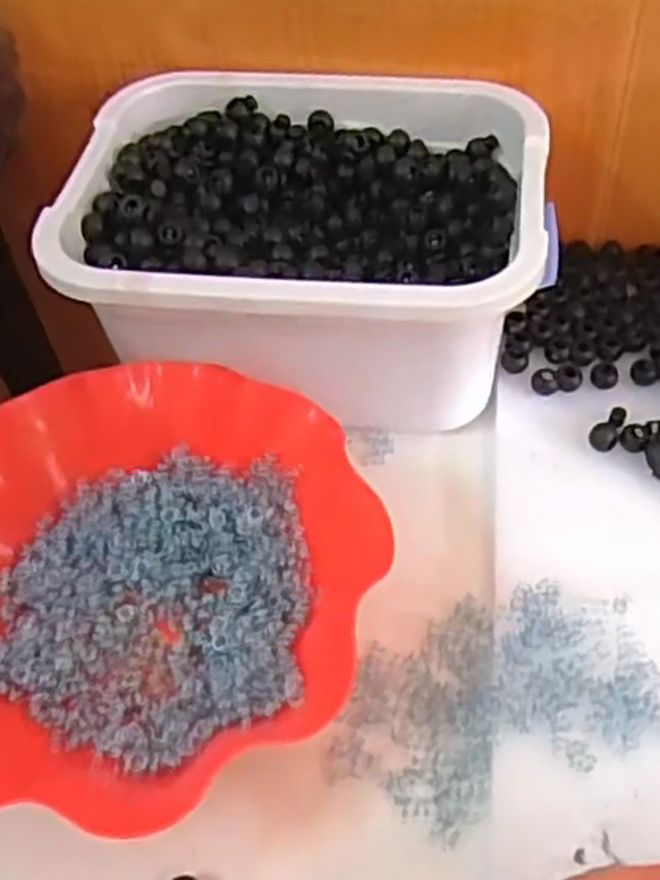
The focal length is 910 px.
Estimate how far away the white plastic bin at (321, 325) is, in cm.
52.0
